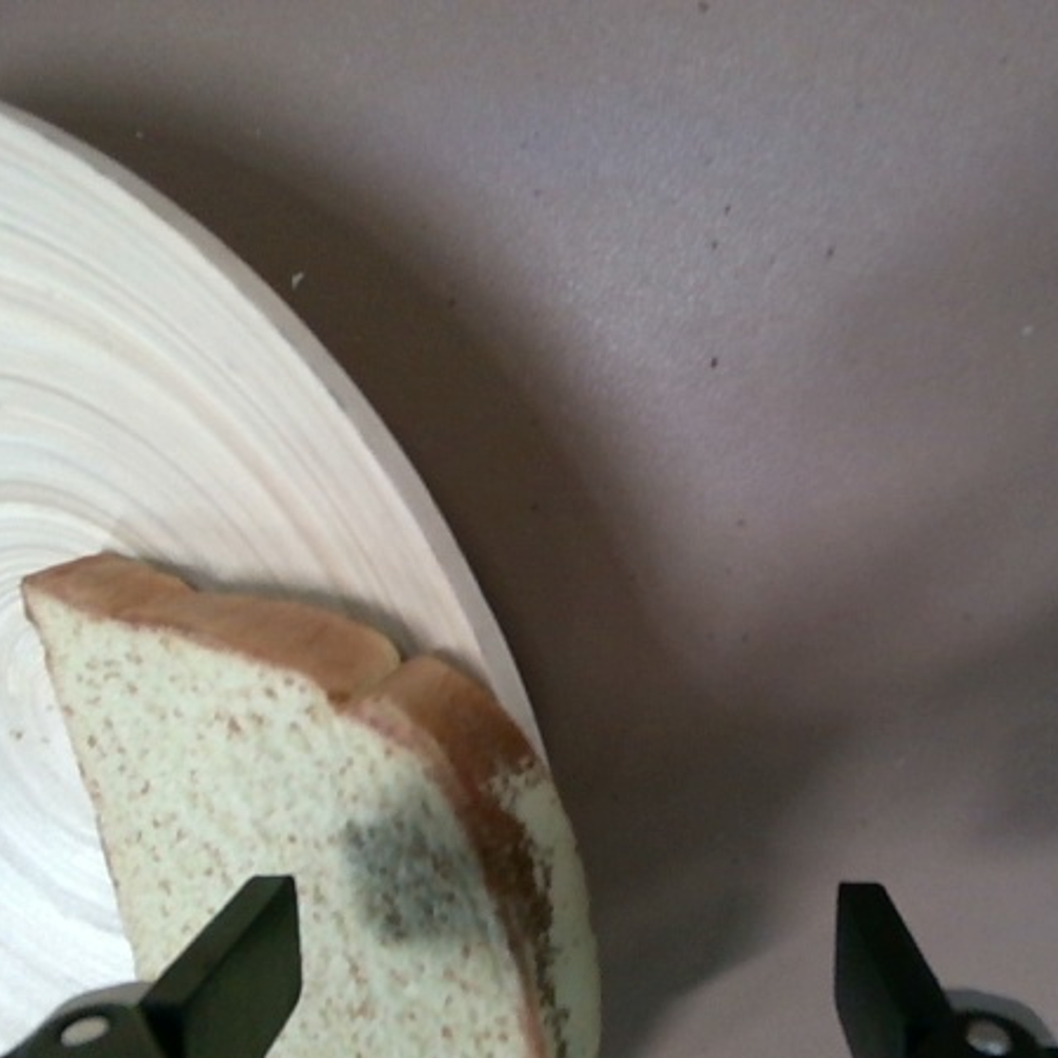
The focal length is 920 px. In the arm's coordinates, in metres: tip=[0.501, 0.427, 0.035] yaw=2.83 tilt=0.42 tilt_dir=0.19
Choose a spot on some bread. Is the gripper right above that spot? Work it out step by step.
Bread: pixel (326, 825)
Where the gripper would land: (575, 901)
Gap right in the image ~ -0.037 m
Gap up in the image ~ 0.020 m
Image right, in the arm's axes = (cos(yaw), sin(yaw)) = (cos(2.83), sin(2.83)) = (-0.952, 0.307)
Image up, in the arm's axes = (-sin(yaw), cos(yaw)) = (-0.307, -0.952)
Move = gap right * image right + gap up * image up = -0.037 * (-0.952, 0.307) + 0.020 * (-0.307, -0.952) = (0.029, -0.030) m
New position = tip + move = (0.501, 0.427) + (0.029, -0.030) = (0.530, 0.397) m
Distance to move = sqrt(0.029**2 + (-0.030)**2) = 0.042 m
Lined up (within 0.02 m)? 0.042 >= 0.02, so no
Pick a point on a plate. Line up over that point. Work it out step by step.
Plate: pixel (41, 472)
Where the gripper would land: (575, 901)
Gap right in the image ~ -0.137 m
Gap up in the image ~ 0.067 m
Image right, in the arm's axes = (cos(yaw), sin(yaw)) = (cos(2.83), sin(2.83)) = (-0.952, 0.307)
Image up, in the arm's axes = (-sin(yaw), cos(yaw)) = (-0.307, -0.952)
Move = gap right * image right + gap up * image up = -0.137 * (-0.952, 0.307) + 0.067 * (-0.307, -0.952) = (0.110, -0.106) m
New position = tip + move = (0.501, 0.427) + (0.110, -0.106) = (0.611, 0.321) m
Distance to move = sqrt(0.110**2 + (-0.106)**2) = 0.153 m
Lined up before moving (within 0.02 m)? 0.153 >= 0.02, so no
